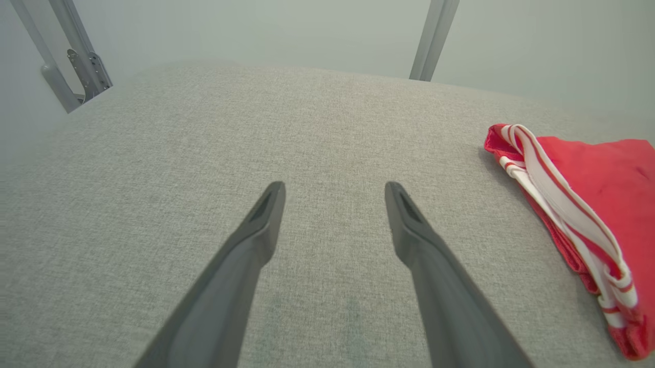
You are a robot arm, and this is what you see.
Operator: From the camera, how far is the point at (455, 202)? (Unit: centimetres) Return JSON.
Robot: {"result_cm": 20.6}
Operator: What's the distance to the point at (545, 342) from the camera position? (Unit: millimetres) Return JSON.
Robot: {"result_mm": 143}
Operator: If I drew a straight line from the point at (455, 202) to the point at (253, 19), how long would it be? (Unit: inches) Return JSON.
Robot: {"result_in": 25.8}
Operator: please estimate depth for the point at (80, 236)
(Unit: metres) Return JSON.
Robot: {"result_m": 0.162}
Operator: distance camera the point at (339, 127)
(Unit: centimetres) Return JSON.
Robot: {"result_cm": 26.8}
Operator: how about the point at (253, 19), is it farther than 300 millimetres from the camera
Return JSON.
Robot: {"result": true}
